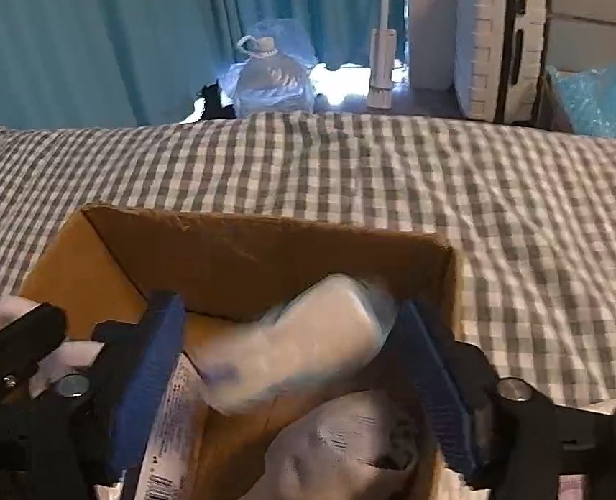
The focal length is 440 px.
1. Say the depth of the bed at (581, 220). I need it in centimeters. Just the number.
33.6
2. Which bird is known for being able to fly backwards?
The hummingbird
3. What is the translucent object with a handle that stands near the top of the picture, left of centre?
A large plastic bottle
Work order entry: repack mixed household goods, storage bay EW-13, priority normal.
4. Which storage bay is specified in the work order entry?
Bay EW-13
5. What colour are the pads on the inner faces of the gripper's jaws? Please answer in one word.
Blue
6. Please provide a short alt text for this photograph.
A two-jawed gripper is positioned over an open box of items on a checked cloth.
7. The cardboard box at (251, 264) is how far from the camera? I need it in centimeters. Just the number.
24.5
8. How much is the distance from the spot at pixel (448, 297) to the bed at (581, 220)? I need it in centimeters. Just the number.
23.4
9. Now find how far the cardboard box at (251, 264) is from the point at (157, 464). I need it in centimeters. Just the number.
11.9
